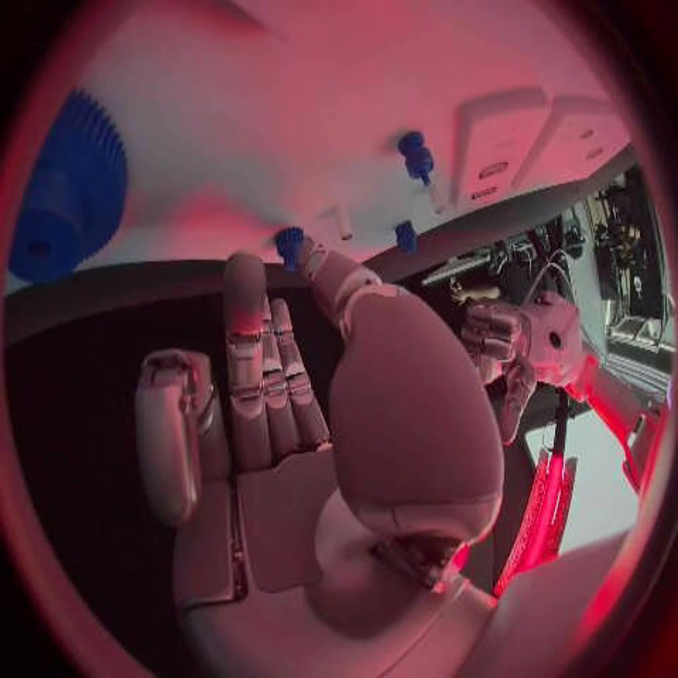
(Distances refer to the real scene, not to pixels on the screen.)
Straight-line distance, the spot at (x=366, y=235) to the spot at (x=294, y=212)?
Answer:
4 inches
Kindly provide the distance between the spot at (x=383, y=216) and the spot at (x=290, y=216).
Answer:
3 inches
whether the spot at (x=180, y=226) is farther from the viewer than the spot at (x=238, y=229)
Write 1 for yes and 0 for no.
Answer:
0
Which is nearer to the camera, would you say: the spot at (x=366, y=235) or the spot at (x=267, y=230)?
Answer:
the spot at (x=267, y=230)
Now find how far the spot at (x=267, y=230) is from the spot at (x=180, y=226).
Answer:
2 inches
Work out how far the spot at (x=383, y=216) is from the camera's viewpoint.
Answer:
6 inches
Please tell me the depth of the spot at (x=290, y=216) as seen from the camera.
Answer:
4 inches
